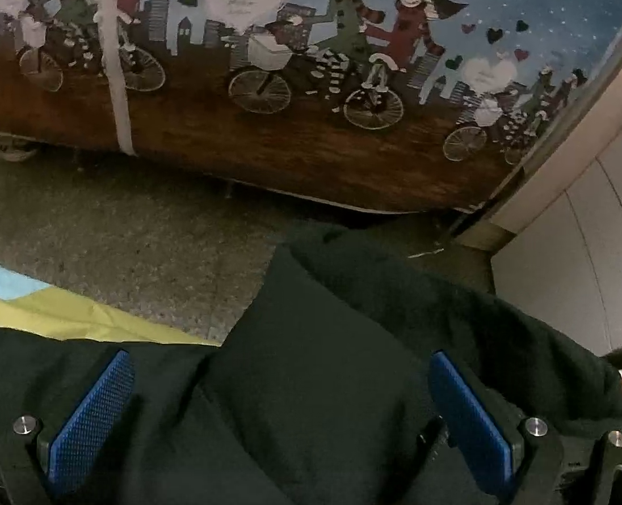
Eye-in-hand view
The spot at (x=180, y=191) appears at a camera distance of 73 cm.
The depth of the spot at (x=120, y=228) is 65 cm.
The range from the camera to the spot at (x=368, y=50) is 41 cm.
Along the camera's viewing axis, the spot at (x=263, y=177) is 64 cm out.
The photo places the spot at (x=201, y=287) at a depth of 65 cm.
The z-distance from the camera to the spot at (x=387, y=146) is 57 cm.
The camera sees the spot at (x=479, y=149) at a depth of 59 cm.
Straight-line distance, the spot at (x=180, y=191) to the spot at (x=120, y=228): 16 cm.
